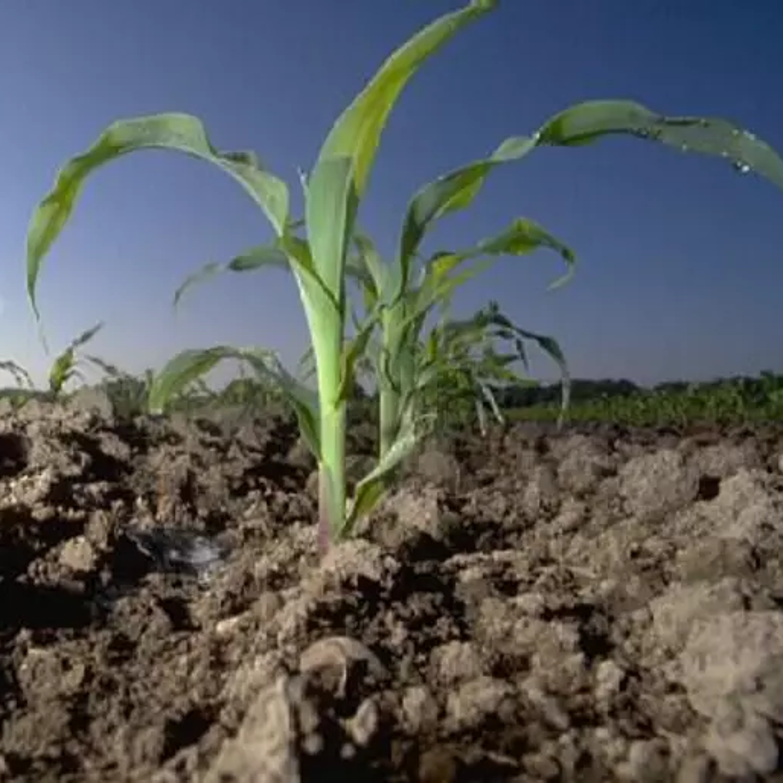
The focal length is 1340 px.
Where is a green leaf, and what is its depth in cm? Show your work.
Position in the image: (137, 140)
Opposite edges: (37, 207), (250, 153)
Span in the image = √((250 − 37)² + (207 − 153)²) = 220 px
Actual span ≈ 11.0 cm
Distance = focal length × actual span / span in the image = 1340 × 11.0 / 220 = 67.0 cm
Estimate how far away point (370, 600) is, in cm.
59.8
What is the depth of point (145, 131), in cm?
66.8
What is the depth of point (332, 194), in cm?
64.9
